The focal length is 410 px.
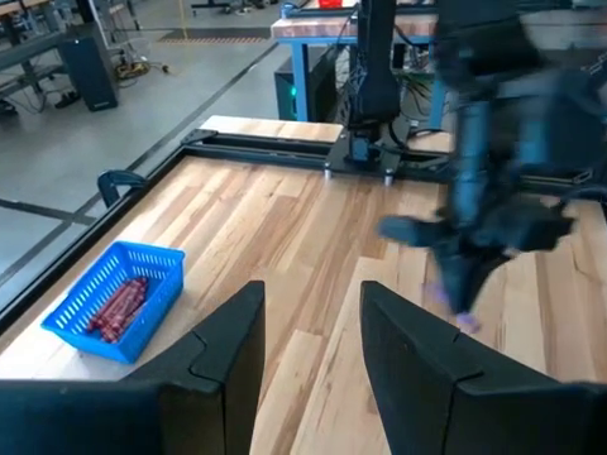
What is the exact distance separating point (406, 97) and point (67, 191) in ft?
7.349

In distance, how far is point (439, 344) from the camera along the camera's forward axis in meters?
0.071

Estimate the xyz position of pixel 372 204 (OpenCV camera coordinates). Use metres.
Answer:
(0.110, -0.038, 0.671)

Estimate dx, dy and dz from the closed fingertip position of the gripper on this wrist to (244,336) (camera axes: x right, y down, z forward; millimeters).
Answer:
(-14, -1, -38)

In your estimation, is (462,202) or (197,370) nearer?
(197,370)

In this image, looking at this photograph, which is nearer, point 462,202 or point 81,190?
point 462,202

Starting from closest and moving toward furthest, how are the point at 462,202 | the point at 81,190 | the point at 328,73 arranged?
the point at 462,202 < the point at 328,73 < the point at 81,190

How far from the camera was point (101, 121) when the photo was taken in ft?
10.601

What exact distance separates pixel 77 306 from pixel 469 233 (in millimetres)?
455

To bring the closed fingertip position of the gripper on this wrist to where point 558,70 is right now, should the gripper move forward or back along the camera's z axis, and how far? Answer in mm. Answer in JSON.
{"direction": "forward", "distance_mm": 195}

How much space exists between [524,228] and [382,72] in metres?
0.350

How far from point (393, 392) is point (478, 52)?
0.355m

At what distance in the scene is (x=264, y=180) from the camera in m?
0.751

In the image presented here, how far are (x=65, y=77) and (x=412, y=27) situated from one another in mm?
3717

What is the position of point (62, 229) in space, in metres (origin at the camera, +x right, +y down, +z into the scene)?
(-1.304, 0.010, 2.134)

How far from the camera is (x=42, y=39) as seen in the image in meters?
3.136

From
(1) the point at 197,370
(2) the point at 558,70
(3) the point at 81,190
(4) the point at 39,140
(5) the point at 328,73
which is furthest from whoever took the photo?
(4) the point at 39,140

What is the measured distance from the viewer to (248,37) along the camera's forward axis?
15.764 ft

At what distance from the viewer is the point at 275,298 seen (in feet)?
1.728

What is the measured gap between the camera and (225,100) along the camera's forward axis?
10.969ft

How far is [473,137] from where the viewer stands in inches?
14.63

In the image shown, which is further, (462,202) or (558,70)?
(462,202)

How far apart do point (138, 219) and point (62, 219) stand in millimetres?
1851

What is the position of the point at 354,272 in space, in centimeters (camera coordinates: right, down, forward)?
(6.8, 6.0, 55.4)

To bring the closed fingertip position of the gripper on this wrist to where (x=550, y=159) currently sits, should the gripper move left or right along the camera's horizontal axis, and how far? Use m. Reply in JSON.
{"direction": "right", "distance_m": 0.175}

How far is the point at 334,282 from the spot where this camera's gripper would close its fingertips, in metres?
0.437

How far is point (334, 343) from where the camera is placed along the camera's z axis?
47.0 centimetres
